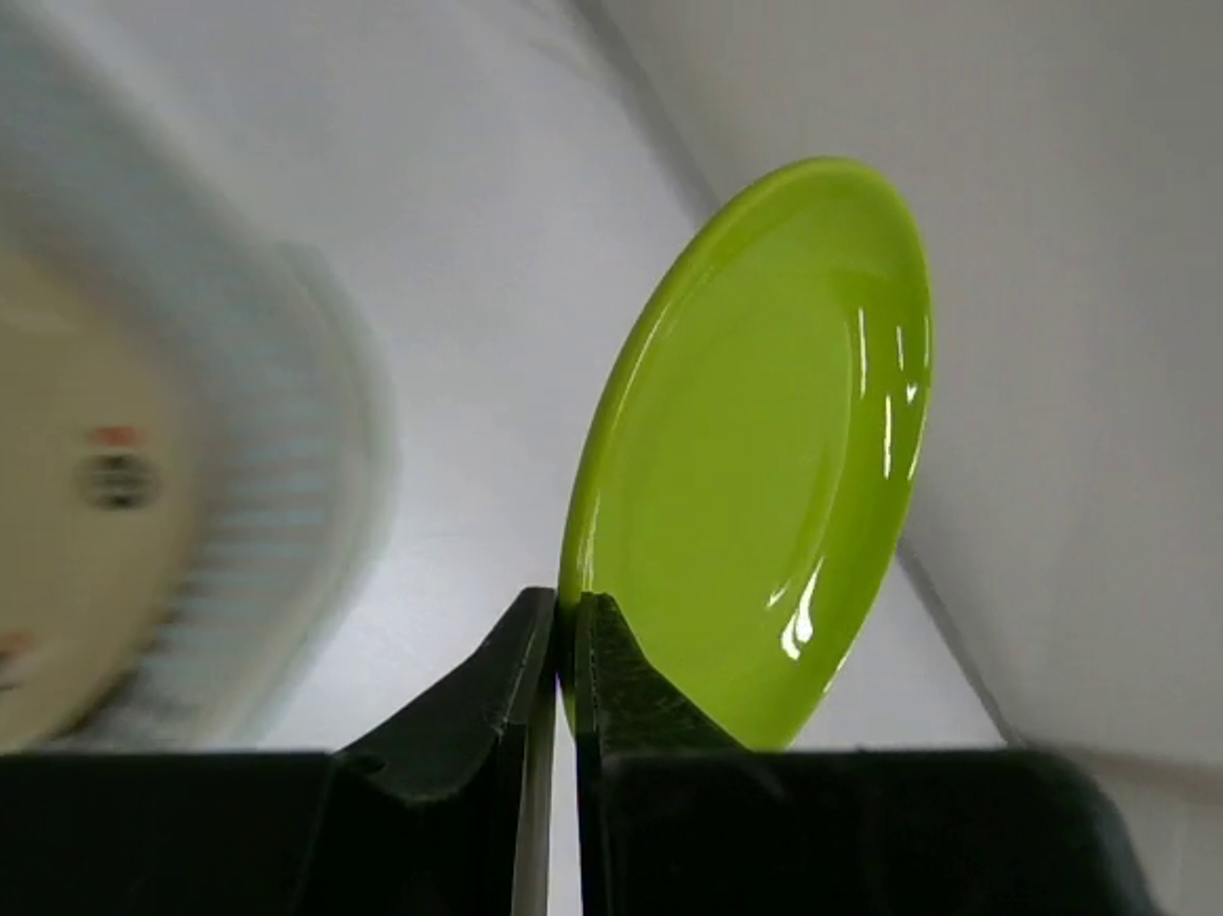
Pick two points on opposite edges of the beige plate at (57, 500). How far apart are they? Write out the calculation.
Actual size ≈ 14.0 cm
Edges: (57, 283), (57, 731)
Size in pixels = 731 - 283 = 448 px
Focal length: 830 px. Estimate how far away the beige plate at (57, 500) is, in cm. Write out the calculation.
Distance from the camera = focal length * actual size / size in pixels = 830 * 14.0 / 448 = 25.9 cm
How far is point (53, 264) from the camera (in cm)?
25.1
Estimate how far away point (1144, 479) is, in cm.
54.6
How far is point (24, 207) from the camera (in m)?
0.237
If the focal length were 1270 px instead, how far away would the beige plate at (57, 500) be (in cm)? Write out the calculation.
Distance from the camera = focal length * actual size / size in pixels = 1270 * 14.0 / 448 = 39.7 cm
